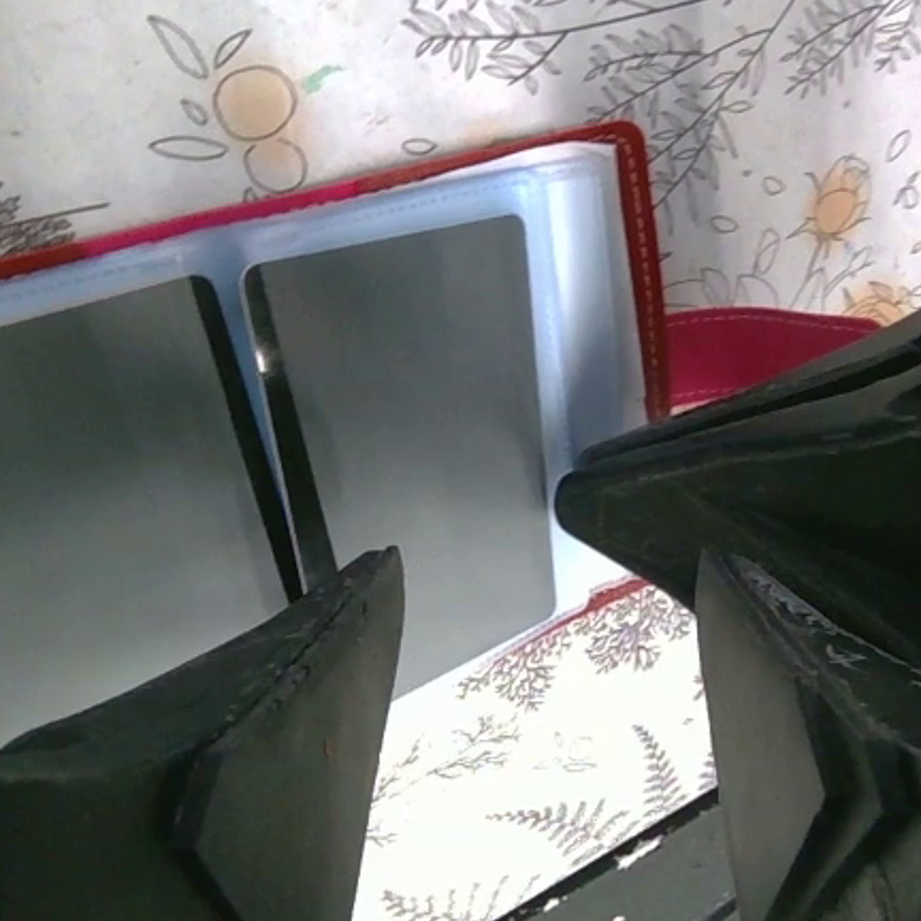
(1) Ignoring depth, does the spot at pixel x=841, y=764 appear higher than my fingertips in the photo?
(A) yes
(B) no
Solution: B
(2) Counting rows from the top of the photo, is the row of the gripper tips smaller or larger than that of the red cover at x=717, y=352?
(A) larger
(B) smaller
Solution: A
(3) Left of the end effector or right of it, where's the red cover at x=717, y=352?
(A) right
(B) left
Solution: A
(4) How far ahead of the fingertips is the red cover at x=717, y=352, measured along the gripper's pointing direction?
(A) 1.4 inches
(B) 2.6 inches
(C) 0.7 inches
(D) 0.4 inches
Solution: B
